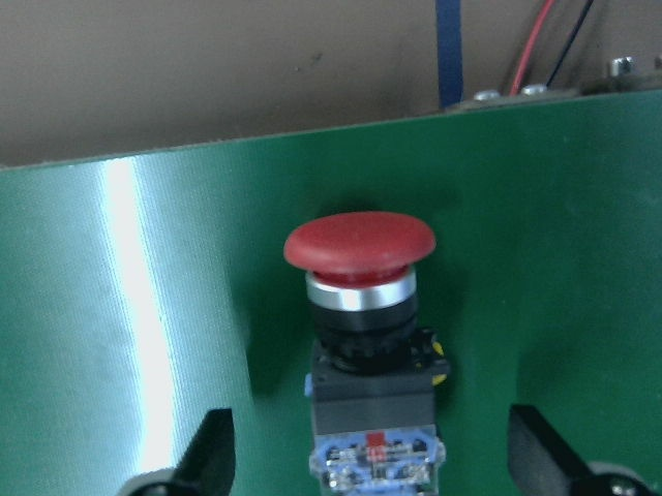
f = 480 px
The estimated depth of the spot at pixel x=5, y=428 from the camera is 164 millimetres.
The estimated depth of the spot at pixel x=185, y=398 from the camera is 161 millimetres.
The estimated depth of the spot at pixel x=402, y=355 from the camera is 133 millimetres.
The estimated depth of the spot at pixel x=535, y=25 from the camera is 198 millimetres.
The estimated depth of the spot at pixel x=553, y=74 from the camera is 201 millimetres.
